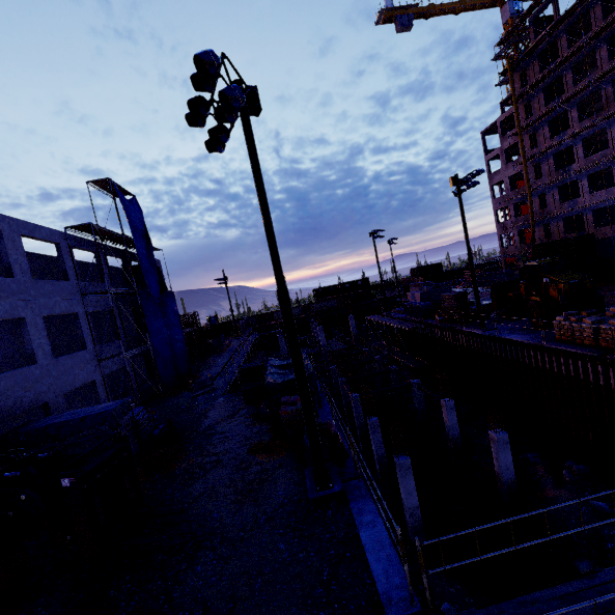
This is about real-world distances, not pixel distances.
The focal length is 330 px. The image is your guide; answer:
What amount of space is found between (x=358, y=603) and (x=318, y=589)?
81 centimetres

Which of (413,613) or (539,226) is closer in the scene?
(413,613)

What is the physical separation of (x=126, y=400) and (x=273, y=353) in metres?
54.3

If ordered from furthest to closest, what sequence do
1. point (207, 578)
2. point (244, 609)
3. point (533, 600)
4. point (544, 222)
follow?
1. point (544, 222)
2. point (207, 578)
3. point (244, 609)
4. point (533, 600)

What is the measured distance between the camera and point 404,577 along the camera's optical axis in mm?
6161

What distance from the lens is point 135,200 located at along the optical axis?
26.8 metres

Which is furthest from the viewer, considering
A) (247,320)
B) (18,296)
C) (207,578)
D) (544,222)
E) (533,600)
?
(247,320)

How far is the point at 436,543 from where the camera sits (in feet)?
53.1

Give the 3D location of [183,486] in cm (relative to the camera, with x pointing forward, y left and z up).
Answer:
(1114, 422, -609)

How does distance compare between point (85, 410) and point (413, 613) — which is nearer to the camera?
point (413, 613)

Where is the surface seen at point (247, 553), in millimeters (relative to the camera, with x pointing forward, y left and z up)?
(7584, 1397, -5685)

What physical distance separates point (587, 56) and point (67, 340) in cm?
5811

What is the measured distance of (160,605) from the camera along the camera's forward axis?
6.68m

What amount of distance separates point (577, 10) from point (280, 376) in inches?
1940

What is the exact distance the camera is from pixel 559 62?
3719cm

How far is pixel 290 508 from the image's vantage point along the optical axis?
8768 mm

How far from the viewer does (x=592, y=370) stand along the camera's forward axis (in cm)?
1520

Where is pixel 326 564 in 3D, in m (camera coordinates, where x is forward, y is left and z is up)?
(6.82, -0.38, -5.35)

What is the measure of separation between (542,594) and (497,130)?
64514 millimetres

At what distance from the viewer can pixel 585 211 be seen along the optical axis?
38792 mm

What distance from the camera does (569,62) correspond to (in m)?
37.4

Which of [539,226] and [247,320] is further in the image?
[247,320]

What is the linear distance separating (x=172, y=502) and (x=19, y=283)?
1247 centimetres
